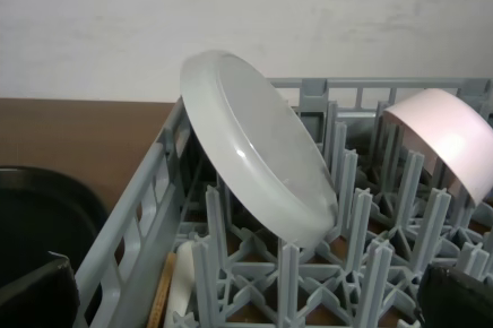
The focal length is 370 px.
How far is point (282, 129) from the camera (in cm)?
31.7
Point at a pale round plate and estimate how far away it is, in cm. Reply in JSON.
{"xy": [256, 140], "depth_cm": 25.0}
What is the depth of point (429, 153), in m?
0.372
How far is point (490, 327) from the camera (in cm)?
7.0
